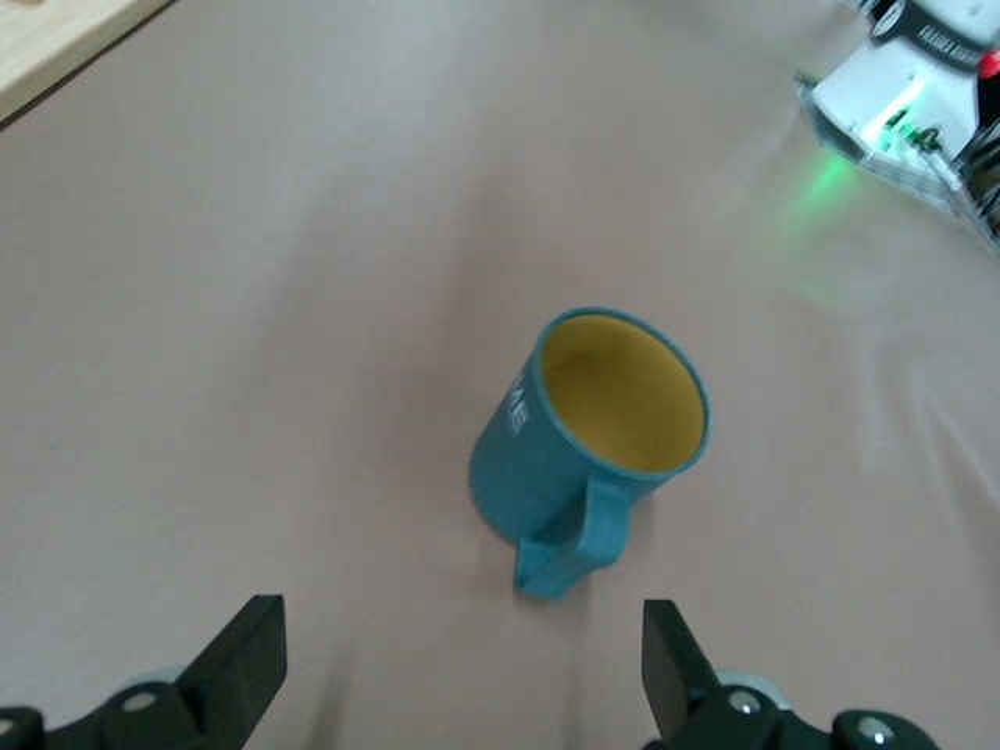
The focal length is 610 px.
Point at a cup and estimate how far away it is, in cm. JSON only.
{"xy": [602, 417], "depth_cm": 30.4}
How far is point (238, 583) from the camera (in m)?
0.24
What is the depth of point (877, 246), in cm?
62.8
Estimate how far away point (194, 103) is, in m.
0.38
